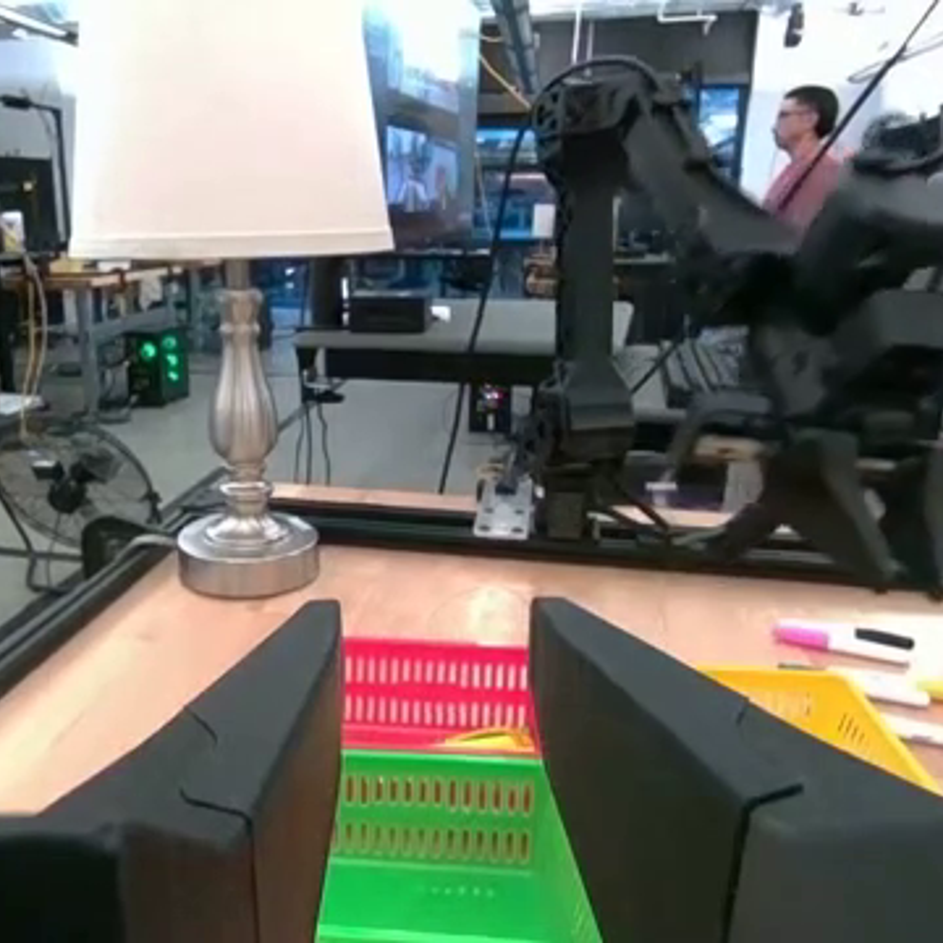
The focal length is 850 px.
Operator: To get to the green basket at pixel x=454, y=868, what vertical direction in the photo does the red basket at pixel x=430, y=690 need to move in?
Robot: down
Operator: Looking at this wrist camera image, in which direction, left or right, would the green basket at pixel x=454, y=868 have to be shifted to sit in line with the gripper?
Robot: left
Operator: Toward which side of the picture must the red basket at pixel x=430, y=690 be pushed to come into line with the gripper?
Robot: left
